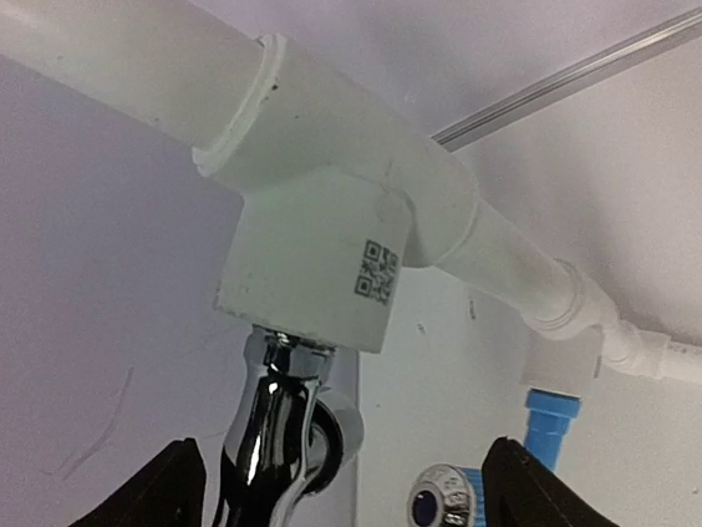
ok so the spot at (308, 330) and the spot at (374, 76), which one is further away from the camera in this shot The spot at (374, 76).
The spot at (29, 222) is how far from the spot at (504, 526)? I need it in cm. 38.6 cm.
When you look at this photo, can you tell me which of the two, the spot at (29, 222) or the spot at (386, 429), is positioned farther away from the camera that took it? The spot at (386, 429).
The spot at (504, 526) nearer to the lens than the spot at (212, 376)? Yes.
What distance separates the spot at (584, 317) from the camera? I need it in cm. 16.5 cm.
